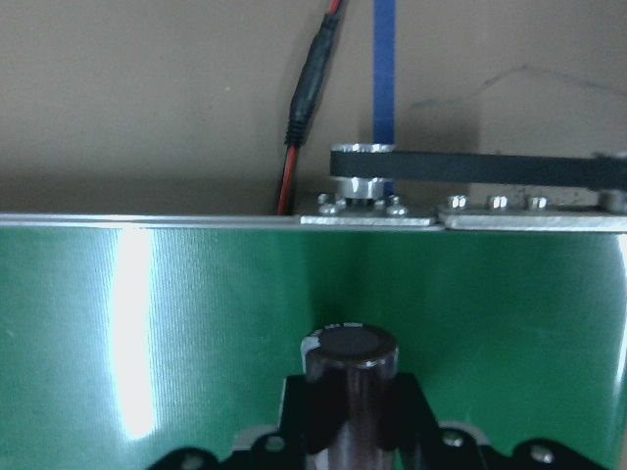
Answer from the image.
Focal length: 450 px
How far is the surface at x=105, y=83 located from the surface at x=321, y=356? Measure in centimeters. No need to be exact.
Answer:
About 17 cm.
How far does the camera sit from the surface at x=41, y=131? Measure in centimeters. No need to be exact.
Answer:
About 22 cm.
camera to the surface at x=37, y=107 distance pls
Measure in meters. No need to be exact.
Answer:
About 0.22 m.
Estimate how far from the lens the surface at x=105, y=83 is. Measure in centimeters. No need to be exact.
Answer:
About 21 cm.
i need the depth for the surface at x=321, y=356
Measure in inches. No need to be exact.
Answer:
About 5 in.
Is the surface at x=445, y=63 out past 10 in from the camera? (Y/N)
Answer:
N.
